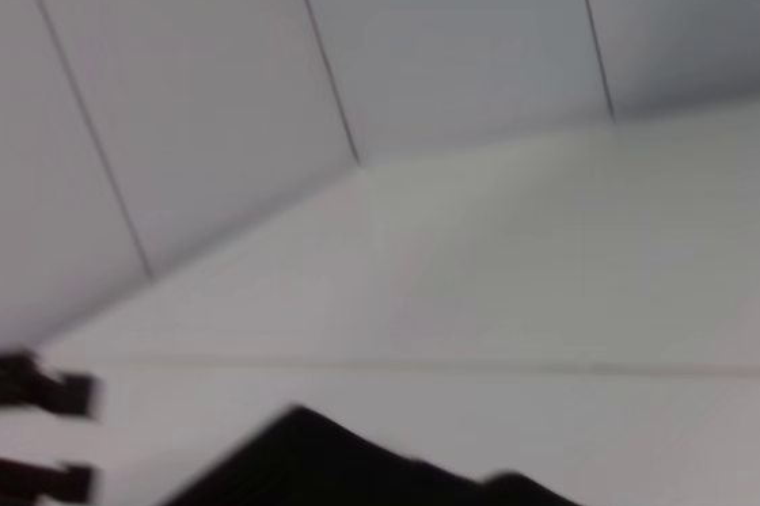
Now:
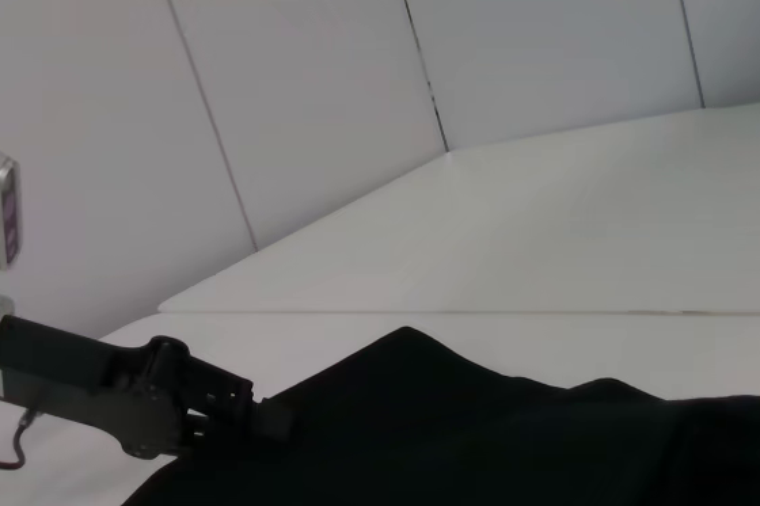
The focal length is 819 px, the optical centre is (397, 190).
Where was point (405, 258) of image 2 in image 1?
[306, 290]
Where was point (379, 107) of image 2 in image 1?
[284, 121]
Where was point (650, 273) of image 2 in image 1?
[560, 312]
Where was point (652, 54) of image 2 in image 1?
[561, 66]
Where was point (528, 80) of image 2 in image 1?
[438, 92]
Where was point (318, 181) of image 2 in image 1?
[218, 201]
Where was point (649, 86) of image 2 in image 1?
[559, 98]
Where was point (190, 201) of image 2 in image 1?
[73, 229]
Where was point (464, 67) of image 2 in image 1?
[373, 77]
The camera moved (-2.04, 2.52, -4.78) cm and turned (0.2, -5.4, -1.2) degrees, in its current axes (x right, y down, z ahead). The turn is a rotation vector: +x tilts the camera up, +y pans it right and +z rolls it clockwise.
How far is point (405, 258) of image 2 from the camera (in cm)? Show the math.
Match in image 1: (306, 290)
Lens distortion: small
With the camera's turn undone = (306, 290) rotated by (-0.2, 5.4, 1.2) degrees = (381, 291)
Parallax in y = 291 - 258 = 33 px
Pixels from centre = 291 - 190 = 101 px
Depth = (focal length * move down - pixels from centre * move ahead) / parallax = (819 * 2.52 - 101 * (-4.78)) / 33 = (2063.88 - (-482.78)) / 33 = 2546.66 / 33 = 77.2 cm
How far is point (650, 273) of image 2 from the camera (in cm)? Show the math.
Match in image 1: (560, 312)
Lens distortion: small
With the camera's turn undone = (560, 312) rotated by (-0.2, 5.4, 1.2) degrees = (639, 322)
Parallax in y = 322 - 273 = 49 px
Pixels from centre = 322 - 190 = 132 px
Depth = (focal length * move down - pixels from centre * move ahead) / parallax = (819 * 2.52 - 132 * (-4.78)) / 49 = (2063.88 - (-630.96)) / 49 = 2694.84 / 49 = 55.0 cm
